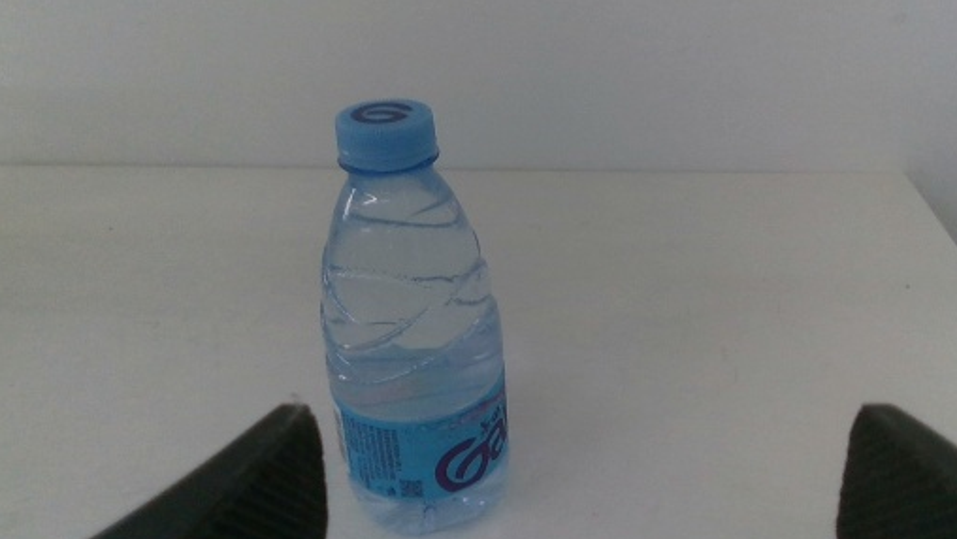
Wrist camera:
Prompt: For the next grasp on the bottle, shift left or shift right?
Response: Left

